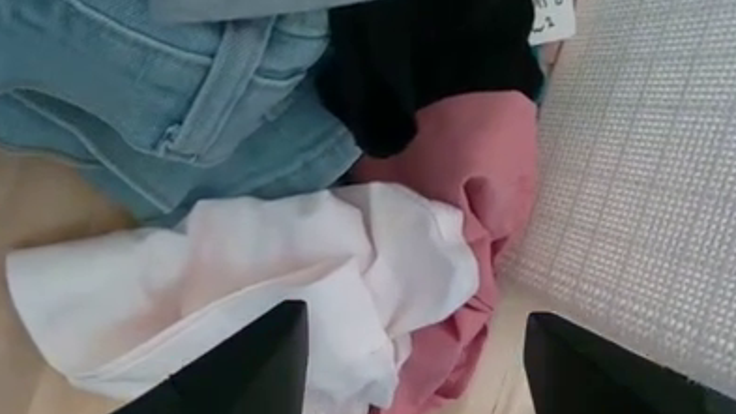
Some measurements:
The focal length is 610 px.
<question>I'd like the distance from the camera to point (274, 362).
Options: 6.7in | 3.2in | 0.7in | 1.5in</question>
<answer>3.2in</answer>
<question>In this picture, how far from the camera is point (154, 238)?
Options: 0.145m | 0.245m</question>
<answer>0.245m</answer>
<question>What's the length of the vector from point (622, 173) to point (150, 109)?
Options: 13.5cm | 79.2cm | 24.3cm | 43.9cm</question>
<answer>24.3cm</answer>
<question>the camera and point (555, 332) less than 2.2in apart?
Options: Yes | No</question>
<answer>No</answer>
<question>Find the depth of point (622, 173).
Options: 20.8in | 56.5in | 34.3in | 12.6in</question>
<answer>12.6in</answer>
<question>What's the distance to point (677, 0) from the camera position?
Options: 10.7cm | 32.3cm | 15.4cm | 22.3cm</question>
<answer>32.3cm</answer>
